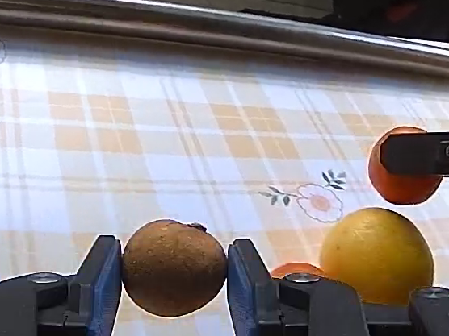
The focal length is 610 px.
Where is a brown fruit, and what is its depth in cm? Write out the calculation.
Position in the image: (174, 267)
Endpoints: (171, 316), (176, 221)
Apparent size = sqrt((176 - 171)^2 + (316 - 221)^2) = 95 px
Real size ≈ 2.2 cm
Distance = focal length * real size / apparent size = 610 * 2.2 / 95 = 14.1 cm
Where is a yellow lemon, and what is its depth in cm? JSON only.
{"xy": [372, 249], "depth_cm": 26.1}
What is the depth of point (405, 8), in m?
1.251
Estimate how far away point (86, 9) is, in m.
0.393
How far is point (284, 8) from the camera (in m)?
1.657
